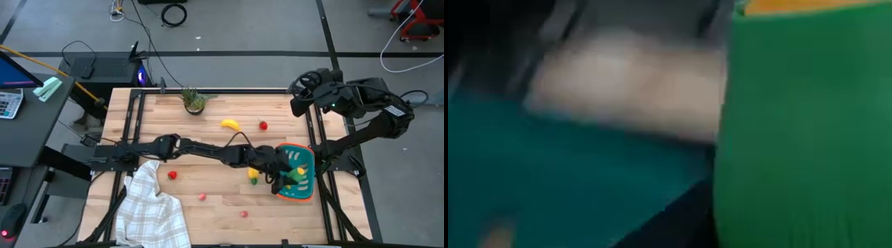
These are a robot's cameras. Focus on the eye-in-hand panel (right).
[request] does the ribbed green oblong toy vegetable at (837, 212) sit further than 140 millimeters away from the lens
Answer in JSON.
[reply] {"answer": false}
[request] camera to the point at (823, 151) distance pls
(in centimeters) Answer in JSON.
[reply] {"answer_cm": 7.1}
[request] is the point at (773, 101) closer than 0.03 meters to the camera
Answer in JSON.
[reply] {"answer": false}
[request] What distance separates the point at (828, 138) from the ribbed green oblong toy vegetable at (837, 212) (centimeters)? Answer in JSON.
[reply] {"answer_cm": 1.0}
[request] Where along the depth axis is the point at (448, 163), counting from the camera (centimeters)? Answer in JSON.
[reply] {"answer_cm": 28.8}
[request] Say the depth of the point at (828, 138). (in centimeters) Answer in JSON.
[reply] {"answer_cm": 7.1}
